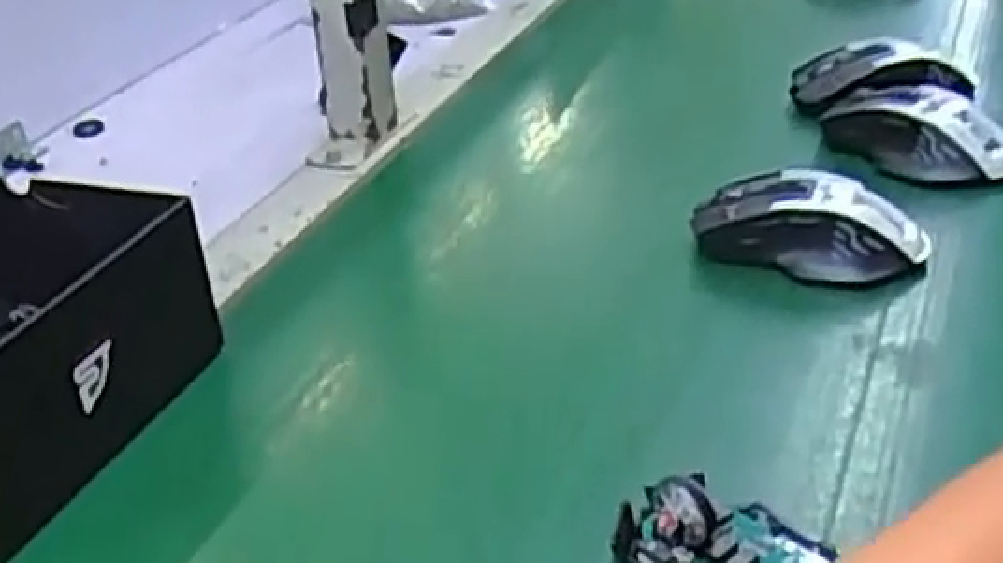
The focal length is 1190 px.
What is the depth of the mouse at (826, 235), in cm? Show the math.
Endpoints: (700, 203), (929, 259)
Physical span ≈ 12.5 cm
Span in pixels = √((929 - 700)² + (259 - 203)²) = 236 px
Depth = focal length × physical span / span in pixels = 1190 × 12.5 / 236 = 63.0 cm
